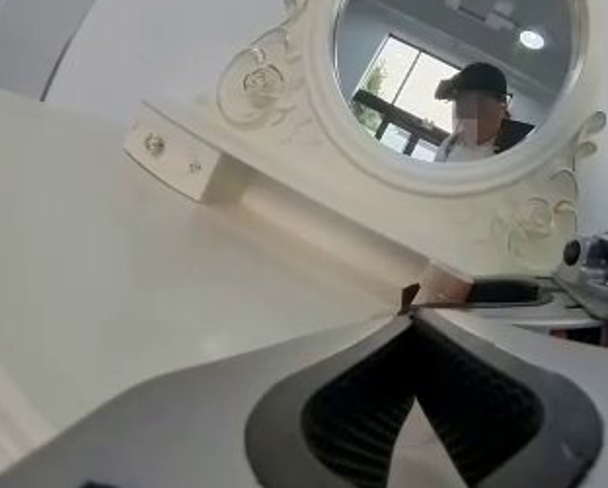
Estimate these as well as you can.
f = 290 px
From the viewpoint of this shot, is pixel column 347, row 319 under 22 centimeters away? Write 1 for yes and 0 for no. 0
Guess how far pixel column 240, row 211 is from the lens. The camera is 47.4 centimeters from pixel column 240, row 211.
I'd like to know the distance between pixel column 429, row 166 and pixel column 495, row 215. roughly 13.2 centimeters
